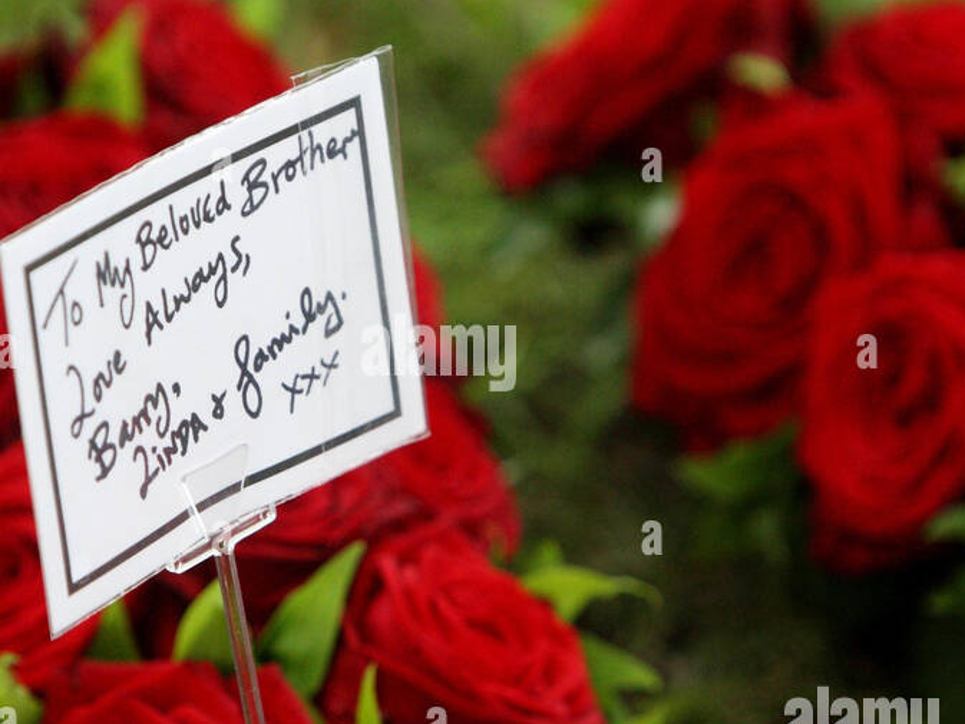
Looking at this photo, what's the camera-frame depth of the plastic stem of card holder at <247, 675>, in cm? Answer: 48.0cm
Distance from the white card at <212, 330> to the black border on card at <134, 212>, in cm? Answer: 2.6cm
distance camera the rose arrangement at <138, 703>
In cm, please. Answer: 51.4cm
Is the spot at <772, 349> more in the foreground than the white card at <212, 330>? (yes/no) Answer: no
